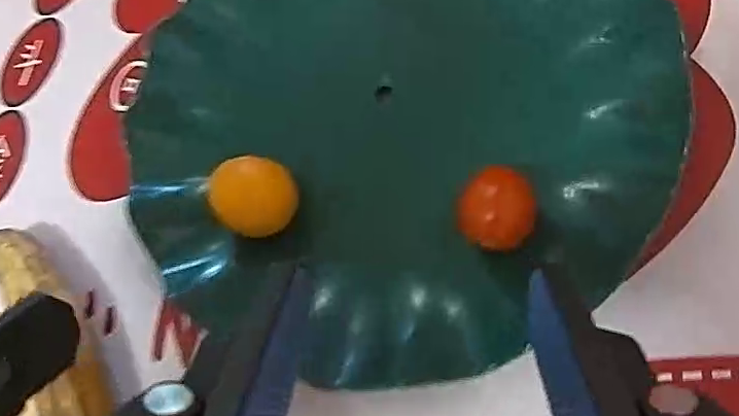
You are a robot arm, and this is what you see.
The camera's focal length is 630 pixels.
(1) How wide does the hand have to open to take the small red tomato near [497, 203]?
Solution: About 1.1 inches.
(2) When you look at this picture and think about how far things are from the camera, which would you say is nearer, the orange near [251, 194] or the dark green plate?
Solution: The closer one is the orange.
